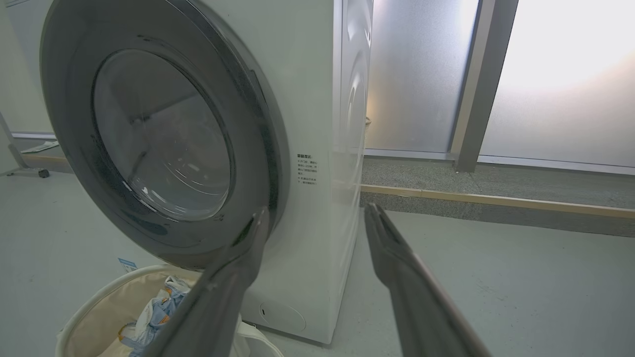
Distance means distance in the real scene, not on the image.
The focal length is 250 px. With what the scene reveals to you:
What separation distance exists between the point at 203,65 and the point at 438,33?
1130 mm

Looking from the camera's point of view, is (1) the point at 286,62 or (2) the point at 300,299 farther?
(2) the point at 300,299

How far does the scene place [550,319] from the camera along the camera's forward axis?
607 mm

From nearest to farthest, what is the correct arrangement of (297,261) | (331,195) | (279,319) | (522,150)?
(331,195)
(297,261)
(279,319)
(522,150)

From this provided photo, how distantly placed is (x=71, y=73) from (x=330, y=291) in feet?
1.974

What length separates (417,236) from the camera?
938mm

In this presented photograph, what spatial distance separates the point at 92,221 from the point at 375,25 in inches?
61.75

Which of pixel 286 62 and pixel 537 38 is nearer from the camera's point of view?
pixel 286 62

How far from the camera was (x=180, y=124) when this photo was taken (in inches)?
17.29

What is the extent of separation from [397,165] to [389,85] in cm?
39.8

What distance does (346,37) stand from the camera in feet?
1.136

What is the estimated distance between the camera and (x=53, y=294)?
27.98 inches

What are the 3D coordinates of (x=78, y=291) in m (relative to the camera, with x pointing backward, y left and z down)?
(-0.727, 0.738, 0.359)

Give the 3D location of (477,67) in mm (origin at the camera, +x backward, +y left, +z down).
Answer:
(-1000, -678, -456)

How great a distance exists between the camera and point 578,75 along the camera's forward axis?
96.2 centimetres

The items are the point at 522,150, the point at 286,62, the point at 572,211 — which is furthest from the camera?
the point at 522,150

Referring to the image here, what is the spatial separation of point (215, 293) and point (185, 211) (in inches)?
19.03

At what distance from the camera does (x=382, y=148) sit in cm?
132.7

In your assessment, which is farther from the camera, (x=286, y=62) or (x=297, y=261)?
(x=297, y=261)

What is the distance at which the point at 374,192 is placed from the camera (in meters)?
1.079

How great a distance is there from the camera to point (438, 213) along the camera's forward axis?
3.417ft

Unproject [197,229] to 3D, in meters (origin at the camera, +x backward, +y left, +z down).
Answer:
(-0.466, 0.226, 0.102)

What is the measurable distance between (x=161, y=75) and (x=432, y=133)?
1199mm
